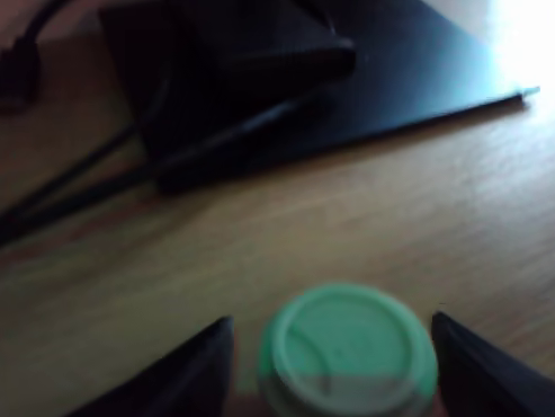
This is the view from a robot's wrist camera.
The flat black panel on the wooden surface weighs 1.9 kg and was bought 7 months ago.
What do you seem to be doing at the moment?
You seem to be grasping or about to grasp a small round green object over a wooden surface.

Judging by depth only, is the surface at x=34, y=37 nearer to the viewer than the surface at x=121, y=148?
no

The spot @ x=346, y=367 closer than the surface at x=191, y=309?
yes

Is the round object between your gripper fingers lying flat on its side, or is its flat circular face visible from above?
Its flat circular face is visible from above.

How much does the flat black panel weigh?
The flat black panel weighs 1.9 kg.

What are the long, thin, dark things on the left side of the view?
They look like black cables.

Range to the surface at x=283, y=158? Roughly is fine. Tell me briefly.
Maybe 20 cm.

